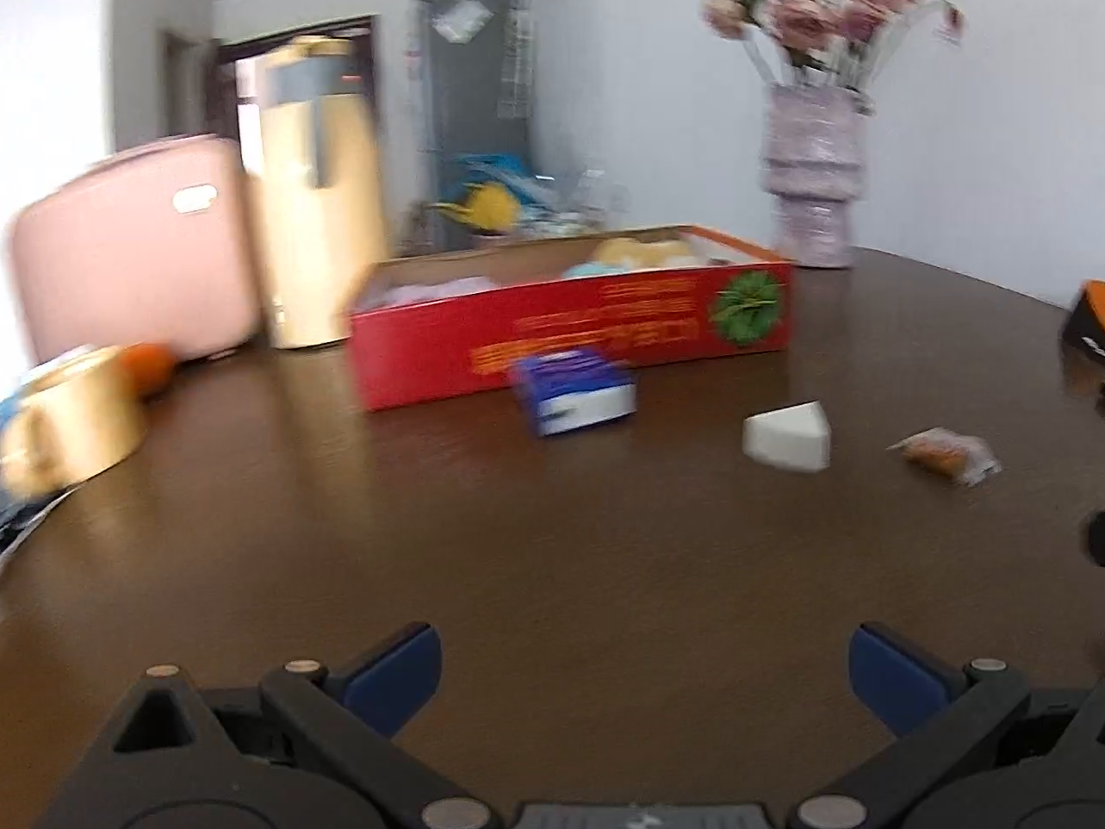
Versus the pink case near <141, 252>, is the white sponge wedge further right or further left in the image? Right
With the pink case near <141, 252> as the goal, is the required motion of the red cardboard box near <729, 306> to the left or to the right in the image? Left
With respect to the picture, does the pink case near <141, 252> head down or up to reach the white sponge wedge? Down
